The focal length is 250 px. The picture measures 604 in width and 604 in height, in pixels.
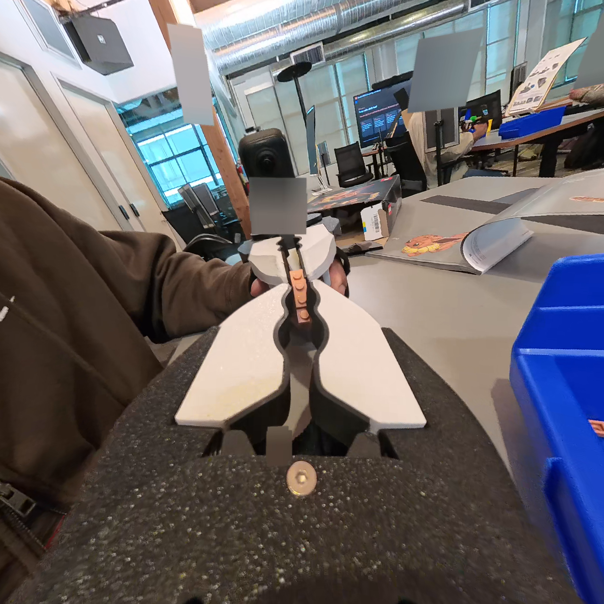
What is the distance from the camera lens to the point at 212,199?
2747 mm

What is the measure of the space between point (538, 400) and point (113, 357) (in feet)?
1.206

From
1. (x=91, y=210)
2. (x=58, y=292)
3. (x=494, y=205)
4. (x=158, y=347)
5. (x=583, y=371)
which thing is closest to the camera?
(x=583, y=371)

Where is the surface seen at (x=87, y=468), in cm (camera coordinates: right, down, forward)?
(-20.7, 16.1, 24.5)

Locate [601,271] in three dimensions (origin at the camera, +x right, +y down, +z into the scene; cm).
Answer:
(13.4, -1.4, 11.3)

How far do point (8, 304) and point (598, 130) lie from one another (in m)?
4.743

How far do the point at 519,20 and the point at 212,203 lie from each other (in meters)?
7.058

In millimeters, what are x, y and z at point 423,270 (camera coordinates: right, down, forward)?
(172, -45, 357)

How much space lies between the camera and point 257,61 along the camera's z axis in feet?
14.143

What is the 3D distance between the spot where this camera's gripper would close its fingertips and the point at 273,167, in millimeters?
150

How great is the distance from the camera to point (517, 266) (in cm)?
29.9

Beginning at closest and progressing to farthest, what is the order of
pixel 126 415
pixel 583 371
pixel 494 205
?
pixel 126 415
pixel 583 371
pixel 494 205

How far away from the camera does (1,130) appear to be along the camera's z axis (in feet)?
6.167

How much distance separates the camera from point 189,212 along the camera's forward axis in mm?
2136

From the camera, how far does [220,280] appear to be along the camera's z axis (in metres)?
0.354

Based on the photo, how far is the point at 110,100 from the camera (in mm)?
3247

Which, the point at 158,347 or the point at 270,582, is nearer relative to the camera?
the point at 270,582

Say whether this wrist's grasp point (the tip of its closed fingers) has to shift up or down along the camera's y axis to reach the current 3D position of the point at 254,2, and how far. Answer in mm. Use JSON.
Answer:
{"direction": "up", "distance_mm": 3930}

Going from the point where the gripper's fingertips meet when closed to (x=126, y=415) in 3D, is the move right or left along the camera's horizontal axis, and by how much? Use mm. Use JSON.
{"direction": "left", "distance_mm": 44}

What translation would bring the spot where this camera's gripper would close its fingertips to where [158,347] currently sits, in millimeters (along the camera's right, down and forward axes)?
(-228, 81, 260)

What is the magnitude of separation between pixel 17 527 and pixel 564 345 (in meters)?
0.375

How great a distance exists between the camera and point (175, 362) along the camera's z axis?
0.261 ft

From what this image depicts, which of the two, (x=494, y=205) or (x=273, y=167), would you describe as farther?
(x=494, y=205)

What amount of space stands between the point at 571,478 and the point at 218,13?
521.7cm

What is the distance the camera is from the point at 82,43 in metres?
2.826

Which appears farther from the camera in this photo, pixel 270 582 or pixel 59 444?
pixel 59 444

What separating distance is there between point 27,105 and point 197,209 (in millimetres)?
1907
